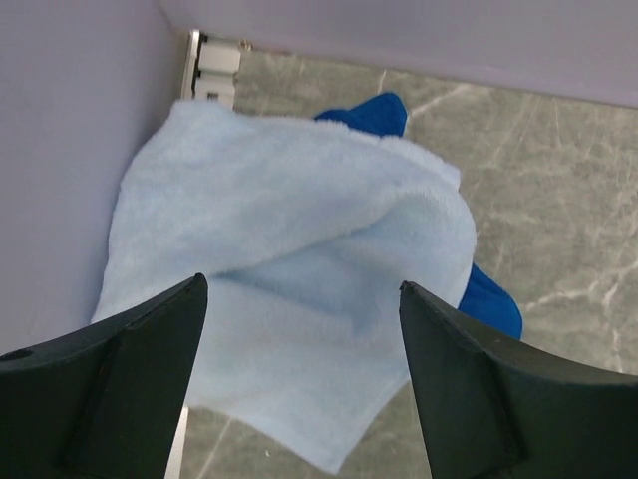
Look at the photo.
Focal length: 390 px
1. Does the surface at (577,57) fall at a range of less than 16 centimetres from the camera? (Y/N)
N.
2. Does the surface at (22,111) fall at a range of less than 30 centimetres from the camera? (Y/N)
Y.
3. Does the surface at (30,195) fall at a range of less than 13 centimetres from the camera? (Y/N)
N.
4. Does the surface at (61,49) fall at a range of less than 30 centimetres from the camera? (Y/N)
Y.
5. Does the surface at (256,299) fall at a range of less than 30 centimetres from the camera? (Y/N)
Y.
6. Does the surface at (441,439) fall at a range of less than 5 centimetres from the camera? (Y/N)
N.
